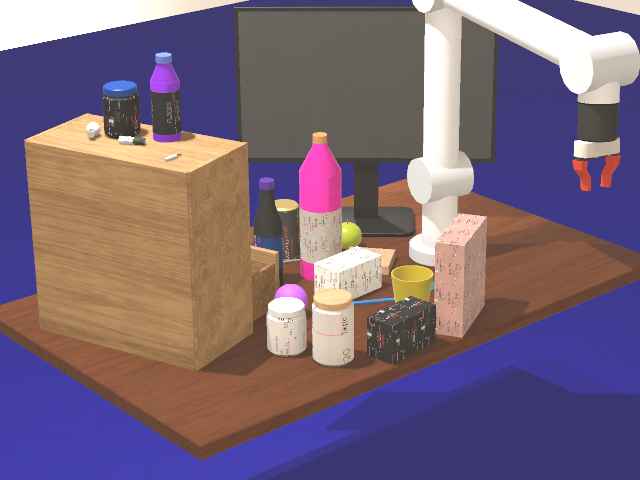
> Please tell me the depth of the box at (349,272) as seen from the camera.
3.20m.
> How far into the scene is the monitor at (354,94), counting from the camera?
3.51m.
> Distance from the box at (349,272) to the jar at (121,109)?
0.59m.
> For this image, determine the depth of the cup at (411,282).
3.09m.
> Need the closer of the jar at (121,109) and pixel (55,418) to the camera.
The jar at (121,109).
> Work out whether pixel (419,177) or pixel (163,271) is the more distant one.
Pixel (419,177).
